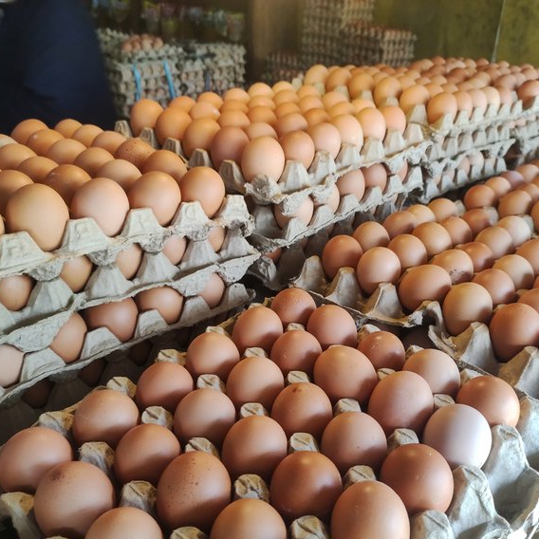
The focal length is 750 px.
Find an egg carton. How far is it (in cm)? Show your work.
Pixel: (320, 168)
Edge pixels: (193, 166), (428, 143)
Size in pixels = √((428 − 193)² + (166 − 143)²) = 236 px
Real size ≈ 23.8 cm
Depth = focal length × real size / size in pixels = 750 × 23.8 / 236 = 75.6 cm
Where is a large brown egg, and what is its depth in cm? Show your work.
Pixel: (193, 491)
Edge pixels: (166, 527), (216, 457)
Size in pixels = √((216 − 166)² + (527 − 457)²) = 86 px
Real size ≈ 5.3 cm
Depth = focal length × real size / size in pixels = 750 × 5.3 / 86 = 46.2 cm
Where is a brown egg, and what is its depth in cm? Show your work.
Pixel: (71, 499)
Edge pixels: (38, 525), (103, 473)
Size in pixels = √((103 − 38)² + (525 − 473)²) = 83 px
Real size ≈ 5.0 cm
Depth = focal length × real size / size in pixels = 750 × 5.0 / 83 = 45.2 cm
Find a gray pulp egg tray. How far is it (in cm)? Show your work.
Pixel: (313, 247)
Edge pixels: (256, 277), (406, 194)
Size in pixels = √((406 − 256)² + (277 − 194)²) = 171 px
Real size ≈ 18.4 cm
Depth = focal length × real size / size in pixels = 750 × 18.4 / 171 = 80.7 cm
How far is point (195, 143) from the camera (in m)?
0.764
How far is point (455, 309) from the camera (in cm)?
66.2
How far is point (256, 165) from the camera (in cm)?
70.8
